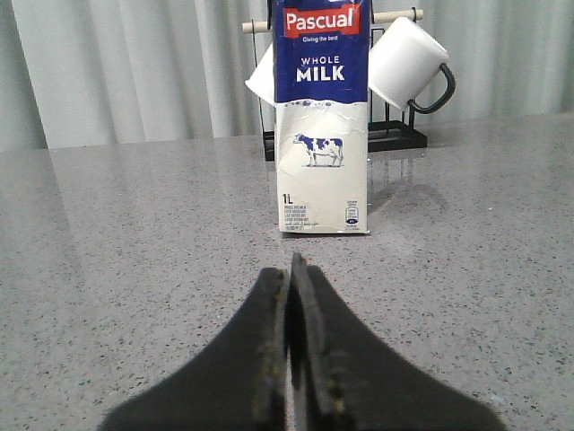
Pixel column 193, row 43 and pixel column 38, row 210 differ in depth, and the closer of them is pixel column 38, row 210.
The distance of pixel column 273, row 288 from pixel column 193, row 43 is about 71.5 centimeters.
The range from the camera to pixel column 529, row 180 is 46.1 centimeters.
